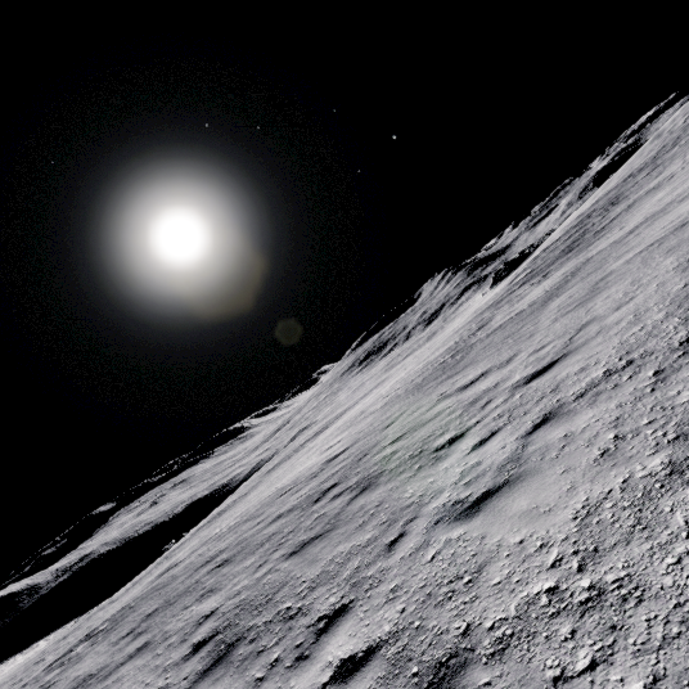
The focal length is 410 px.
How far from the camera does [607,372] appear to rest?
6.26 meters

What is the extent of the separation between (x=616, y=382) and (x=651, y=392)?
85 centimetres

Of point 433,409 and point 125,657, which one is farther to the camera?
point 433,409

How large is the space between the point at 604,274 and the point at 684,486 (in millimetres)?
11137

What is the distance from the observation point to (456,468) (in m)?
6.72

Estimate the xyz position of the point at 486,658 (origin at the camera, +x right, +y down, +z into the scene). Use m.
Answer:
(1.03, 2.31, 3.01)

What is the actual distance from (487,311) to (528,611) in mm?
23072

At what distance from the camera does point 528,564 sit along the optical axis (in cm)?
362

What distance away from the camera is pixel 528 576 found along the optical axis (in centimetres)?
350

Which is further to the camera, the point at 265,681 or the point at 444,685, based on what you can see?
the point at 265,681

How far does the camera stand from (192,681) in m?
5.59

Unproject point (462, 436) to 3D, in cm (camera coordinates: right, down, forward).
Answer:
(224, 180, 802)

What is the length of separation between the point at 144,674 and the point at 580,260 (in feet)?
67.7

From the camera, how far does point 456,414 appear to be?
9574 mm

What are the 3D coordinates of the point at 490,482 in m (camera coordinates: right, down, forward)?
(1.91, 1.84, 5.50)

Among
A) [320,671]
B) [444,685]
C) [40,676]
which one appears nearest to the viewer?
[444,685]

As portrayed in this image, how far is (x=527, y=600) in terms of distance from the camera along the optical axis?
327 centimetres

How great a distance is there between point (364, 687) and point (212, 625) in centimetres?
479

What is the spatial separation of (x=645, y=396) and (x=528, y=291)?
56.9 ft

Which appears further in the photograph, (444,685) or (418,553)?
(418,553)

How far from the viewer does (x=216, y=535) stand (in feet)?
51.9

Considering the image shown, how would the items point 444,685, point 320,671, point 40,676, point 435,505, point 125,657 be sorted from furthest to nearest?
point 40,676 > point 125,657 > point 435,505 > point 320,671 > point 444,685

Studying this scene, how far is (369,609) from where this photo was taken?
4.58 metres
